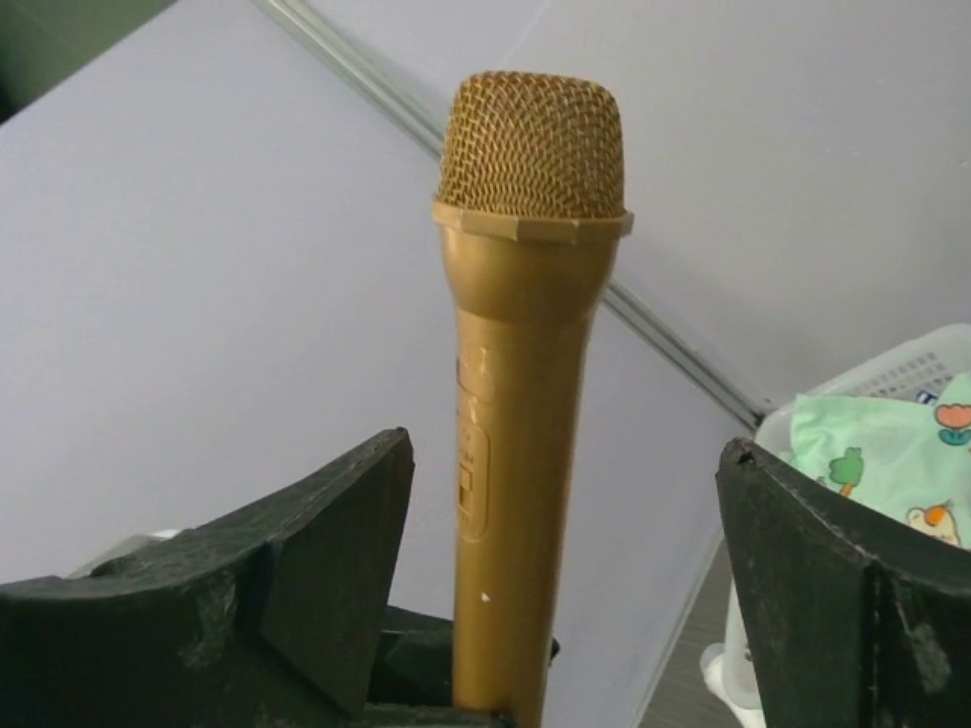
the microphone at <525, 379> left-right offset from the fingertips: left 0.9 centimetres
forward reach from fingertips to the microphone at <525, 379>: 1.8 centimetres
